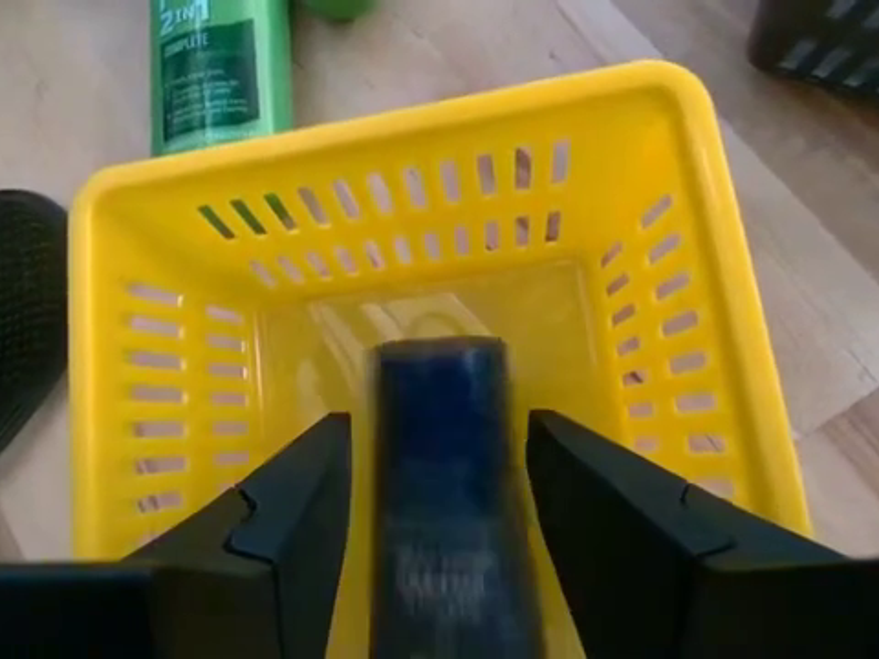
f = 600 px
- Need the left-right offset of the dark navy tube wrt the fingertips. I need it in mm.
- 2 mm to the left
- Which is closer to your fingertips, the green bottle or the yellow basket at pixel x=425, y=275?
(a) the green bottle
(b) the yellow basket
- b
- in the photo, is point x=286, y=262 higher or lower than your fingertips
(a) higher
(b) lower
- a
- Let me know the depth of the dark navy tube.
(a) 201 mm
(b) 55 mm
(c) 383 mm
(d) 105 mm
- d
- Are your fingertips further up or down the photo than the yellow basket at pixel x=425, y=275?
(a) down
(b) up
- a
